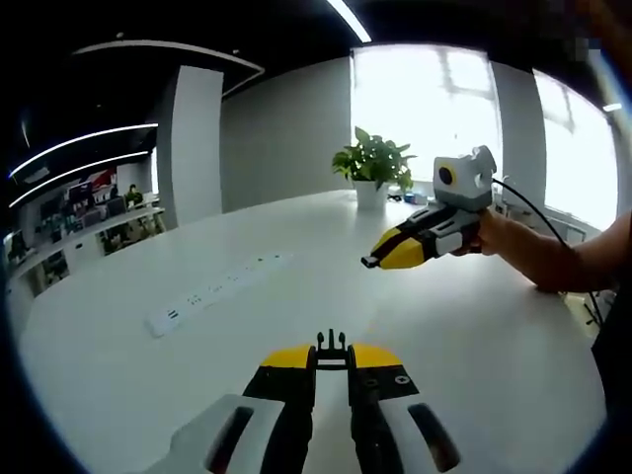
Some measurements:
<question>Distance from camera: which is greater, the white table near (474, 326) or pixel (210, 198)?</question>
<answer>Pixel (210, 198).</answer>
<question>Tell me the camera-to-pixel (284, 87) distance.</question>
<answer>Approximately 2.090 m.</answer>
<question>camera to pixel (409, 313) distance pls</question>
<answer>Approximately 0.242 m.</answer>
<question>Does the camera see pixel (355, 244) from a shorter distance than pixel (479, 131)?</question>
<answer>Yes.</answer>
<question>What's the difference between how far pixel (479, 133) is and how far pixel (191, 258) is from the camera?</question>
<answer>Approximately 1.055 m.</answer>
